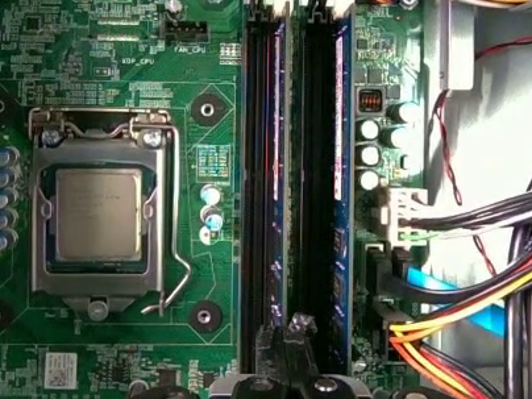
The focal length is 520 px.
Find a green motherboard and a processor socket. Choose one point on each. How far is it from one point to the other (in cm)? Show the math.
Green motherboard: at (94, 20), depth ≈ 18.9 cm
Processor socket: at (99, 215), depth ≈ 18.2 cm
Difference across the image ≈ 7.0 cm
Depth difference = 18.9 - 18.2 = 0.7 cm
Distance = √(difference across the image² + depth difference²) = √(7.0² + 0.7²) = 7.0 cm
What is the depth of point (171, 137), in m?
0.189
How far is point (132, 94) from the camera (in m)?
0.189
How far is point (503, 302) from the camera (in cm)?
15.7
